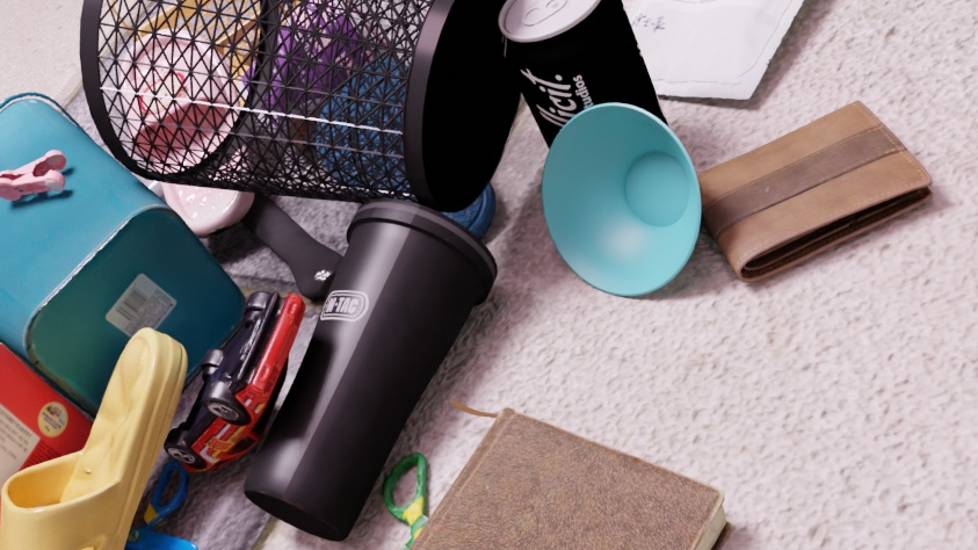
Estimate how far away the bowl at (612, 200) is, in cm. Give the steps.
Opposite edges: (620, 103), (620, 296)
Real size parallel to the image plane: about 12.4 cm
Size in the image = 296 - 103 = 193 px
Focal length: about 1060 px
Distance from the camera = focal length * real size / size in the image = 1060 * 12.4 / 193 = 68.1 cm
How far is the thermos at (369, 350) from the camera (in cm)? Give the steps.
Opposite edges: (441, 214), (285, 522)
Real size parallel to the image plane: about 22.6 cm
Size in the image = sqrt((441 - 285)^2 + (522 - 214)^2) = 345 px
Distance from the camera = focal length * real size / size in the image = 1060 * 22.6 / 345 = 69.4 cm
